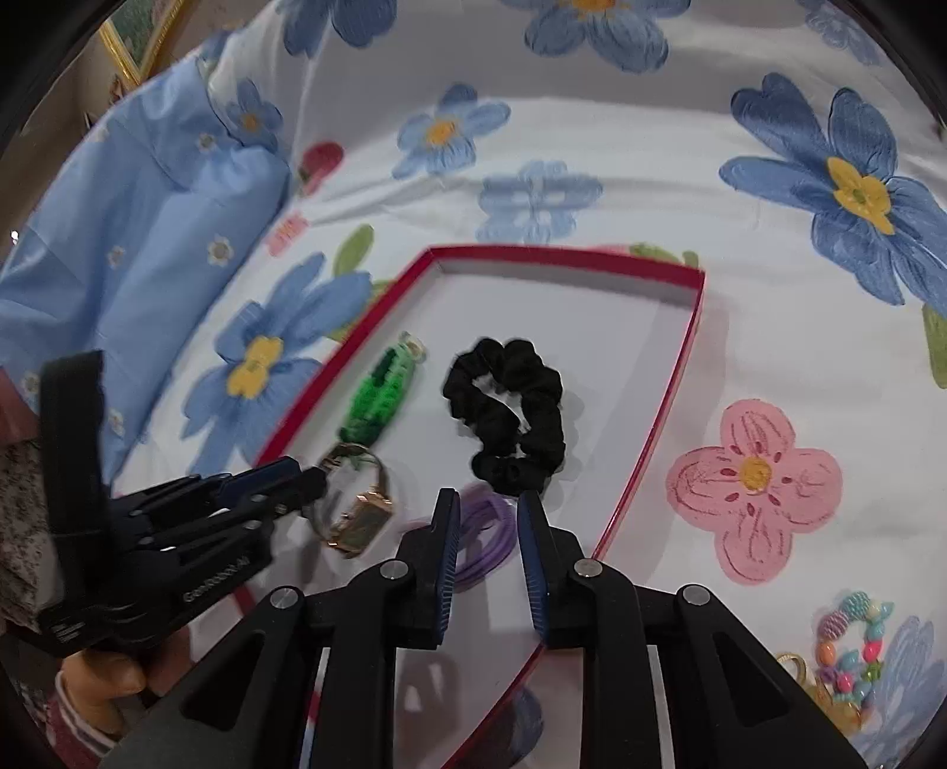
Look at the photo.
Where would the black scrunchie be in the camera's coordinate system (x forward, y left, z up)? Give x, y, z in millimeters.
(178, -16, 20)
